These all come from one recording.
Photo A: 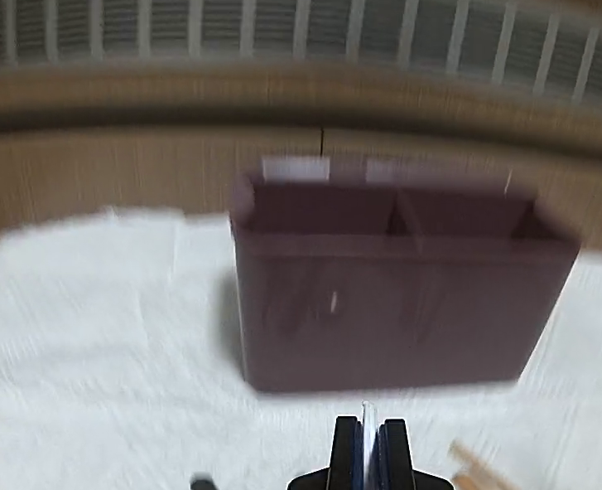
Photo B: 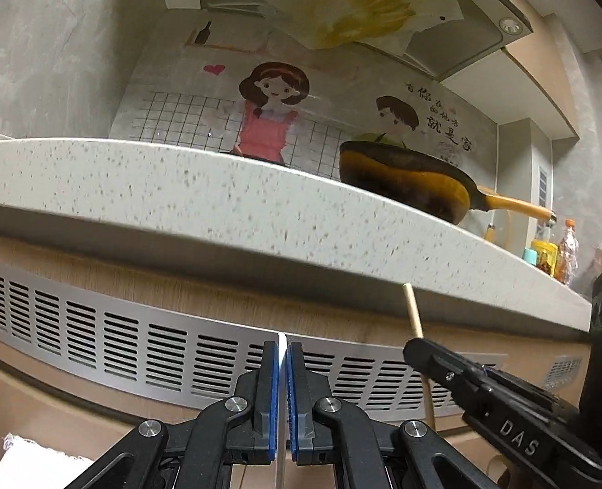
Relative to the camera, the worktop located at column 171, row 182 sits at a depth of 145 mm.
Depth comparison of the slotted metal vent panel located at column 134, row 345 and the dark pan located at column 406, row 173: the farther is the dark pan.
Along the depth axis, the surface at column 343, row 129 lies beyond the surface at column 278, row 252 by 620 mm.
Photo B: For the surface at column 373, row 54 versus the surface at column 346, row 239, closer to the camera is the surface at column 346, row 239.
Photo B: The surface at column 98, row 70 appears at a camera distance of 455 mm.
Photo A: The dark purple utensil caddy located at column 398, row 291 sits 247 mm from the camera.
